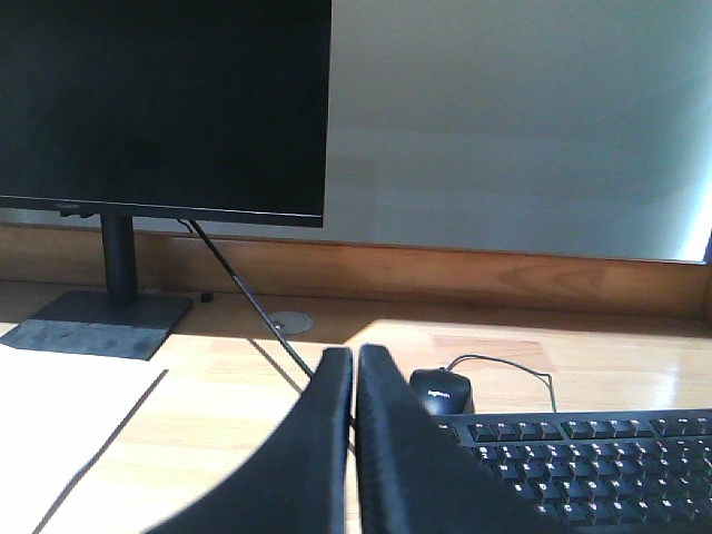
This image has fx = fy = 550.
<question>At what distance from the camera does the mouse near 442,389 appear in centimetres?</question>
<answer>50.5</answer>
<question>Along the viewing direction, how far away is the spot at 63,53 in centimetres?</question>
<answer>53.0</answer>
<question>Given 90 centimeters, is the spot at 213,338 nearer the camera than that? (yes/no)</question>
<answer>yes</answer>
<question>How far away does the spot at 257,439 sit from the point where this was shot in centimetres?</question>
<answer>47.8</answer>
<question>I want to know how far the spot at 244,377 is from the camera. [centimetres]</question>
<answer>57.1</answer>
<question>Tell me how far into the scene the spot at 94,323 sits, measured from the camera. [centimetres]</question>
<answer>64.9</answer>
